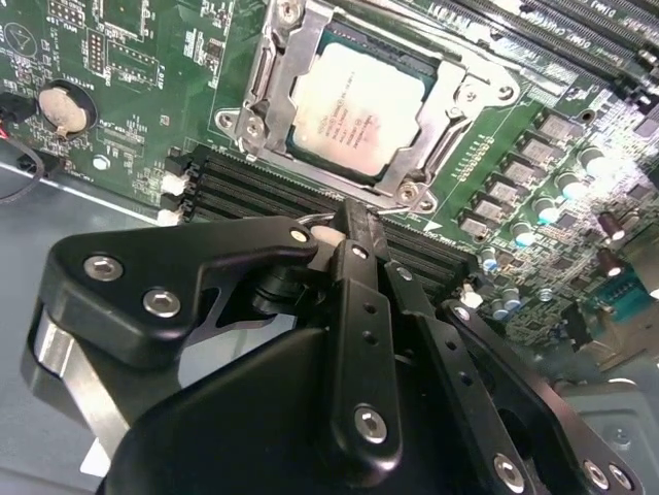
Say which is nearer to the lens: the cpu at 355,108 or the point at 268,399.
The point at 268,399
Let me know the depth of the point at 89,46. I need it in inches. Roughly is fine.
6 inches
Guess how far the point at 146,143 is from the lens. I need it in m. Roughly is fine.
0.18 meters
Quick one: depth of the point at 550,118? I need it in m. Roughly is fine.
0.15 meters
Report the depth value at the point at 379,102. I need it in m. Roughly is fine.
0.15 meters
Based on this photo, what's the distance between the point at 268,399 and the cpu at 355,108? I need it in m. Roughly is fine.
0.12 meters
